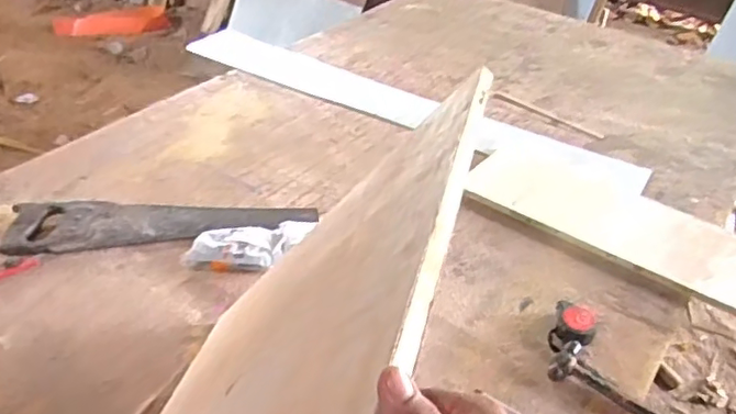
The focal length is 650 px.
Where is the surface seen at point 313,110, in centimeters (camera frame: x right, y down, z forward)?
(-12.9, -23.5, 164.4)

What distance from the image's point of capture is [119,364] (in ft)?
3.216

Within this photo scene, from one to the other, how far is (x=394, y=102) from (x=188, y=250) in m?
0.782

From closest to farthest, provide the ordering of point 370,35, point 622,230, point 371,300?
point 371,300 → point 622,230 → point 370,35

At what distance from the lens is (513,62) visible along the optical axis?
1.975 meters

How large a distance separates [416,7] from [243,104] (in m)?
0.868

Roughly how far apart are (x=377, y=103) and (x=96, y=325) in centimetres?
96.1

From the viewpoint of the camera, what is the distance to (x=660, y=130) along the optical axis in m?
1.642

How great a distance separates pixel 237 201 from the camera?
132.3cm

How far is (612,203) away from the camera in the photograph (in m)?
1.347

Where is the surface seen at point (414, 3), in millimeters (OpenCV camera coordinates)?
(166, -692, 2291)

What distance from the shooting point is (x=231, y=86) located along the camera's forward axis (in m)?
1.753

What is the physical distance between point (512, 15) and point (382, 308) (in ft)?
6.787

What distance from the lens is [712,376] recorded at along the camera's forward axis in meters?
2.102

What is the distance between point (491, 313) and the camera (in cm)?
107.2

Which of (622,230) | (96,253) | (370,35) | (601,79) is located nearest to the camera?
(96,253)

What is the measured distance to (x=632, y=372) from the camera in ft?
3.228

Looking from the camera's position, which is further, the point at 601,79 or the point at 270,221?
the point at 601,79

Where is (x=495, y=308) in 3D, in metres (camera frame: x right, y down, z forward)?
(0.218, 0.171, 1.084)

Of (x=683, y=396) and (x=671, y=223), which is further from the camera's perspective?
(x=683, y=396)

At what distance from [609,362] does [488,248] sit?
0.323m

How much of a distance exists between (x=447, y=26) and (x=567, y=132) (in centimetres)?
68.3

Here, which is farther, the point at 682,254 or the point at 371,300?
the point at 682,254
